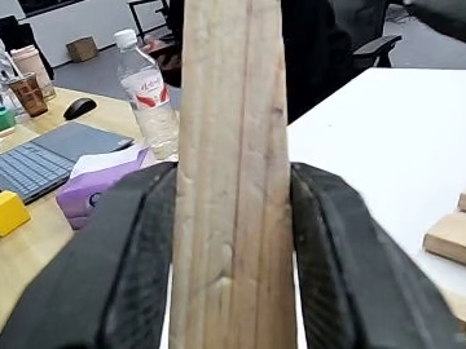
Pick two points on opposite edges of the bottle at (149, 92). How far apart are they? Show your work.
Actual size ≈ 6.1 cm
Opposite edges: (129, 101), (166, 85)
Size in pixels = √((166 - 129)² + (101 - 85)²) = 40 px
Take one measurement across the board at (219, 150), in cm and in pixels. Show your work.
Actual size ≈ 2.5 cm
Opposite edges: (180, 150), (286, 150)
Size in pixels = 286 - 180 = 106 px
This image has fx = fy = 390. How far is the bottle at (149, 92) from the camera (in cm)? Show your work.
Depth = focal length · actual size / size in pixels = 390 · 6.1 / 40 = 59.5 cm
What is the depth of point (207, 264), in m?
0.086
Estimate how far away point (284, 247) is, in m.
0.087
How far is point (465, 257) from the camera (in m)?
0.321
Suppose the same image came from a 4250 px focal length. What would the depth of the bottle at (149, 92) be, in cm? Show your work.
Depth = focal length · actual size / size in pixels = 4250 · 6.1 / 40 = 648.1 cm
